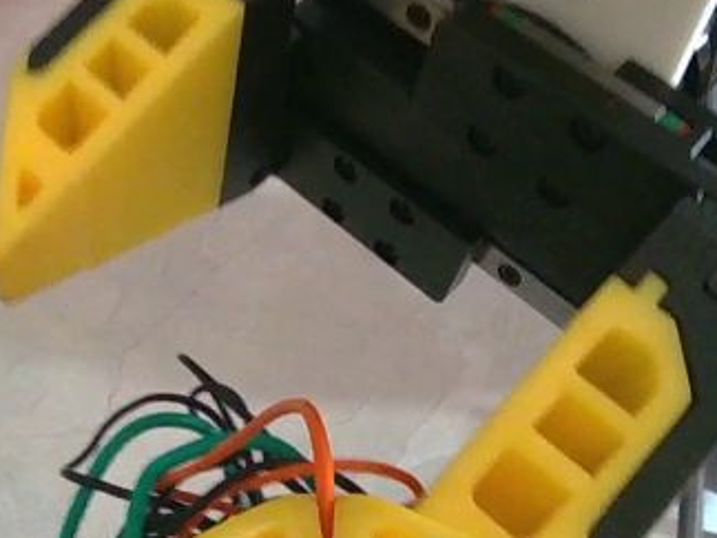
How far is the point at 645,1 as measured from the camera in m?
0.144

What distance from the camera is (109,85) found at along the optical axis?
15.1 cm

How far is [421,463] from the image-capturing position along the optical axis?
14.54 inches

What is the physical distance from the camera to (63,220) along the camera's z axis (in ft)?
0.466

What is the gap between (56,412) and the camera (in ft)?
1.118

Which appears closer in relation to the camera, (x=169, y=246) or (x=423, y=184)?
(x=423, y=184)

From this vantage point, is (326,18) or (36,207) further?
(326,18)

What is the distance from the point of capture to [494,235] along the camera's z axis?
0.175 m

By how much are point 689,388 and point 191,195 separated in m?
0.102

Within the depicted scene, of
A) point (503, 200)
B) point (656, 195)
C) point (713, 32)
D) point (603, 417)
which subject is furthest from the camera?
point (713, 32)

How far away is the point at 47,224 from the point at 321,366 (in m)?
0.253

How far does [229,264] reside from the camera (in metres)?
0.405

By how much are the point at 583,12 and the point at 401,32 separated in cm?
3.5

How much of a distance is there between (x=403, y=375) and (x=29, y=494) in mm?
163

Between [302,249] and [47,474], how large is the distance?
15.8 centimetres

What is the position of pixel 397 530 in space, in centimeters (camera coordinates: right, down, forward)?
(0.4, 2.5, 8.4)

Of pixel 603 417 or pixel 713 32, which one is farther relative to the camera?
pixel 713 32

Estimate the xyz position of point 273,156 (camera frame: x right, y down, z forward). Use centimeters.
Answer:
(-2.0, -2.6, 19.9)

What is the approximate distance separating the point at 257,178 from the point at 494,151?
62 mm

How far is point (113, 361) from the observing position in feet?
1.182

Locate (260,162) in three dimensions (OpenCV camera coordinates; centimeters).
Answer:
(-2.2, -2.4, 19.6)

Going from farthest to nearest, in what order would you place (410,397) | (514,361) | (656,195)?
1. (514,361)
2. (410,397)
3. (656,195)

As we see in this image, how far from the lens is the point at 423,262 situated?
0.189 meters
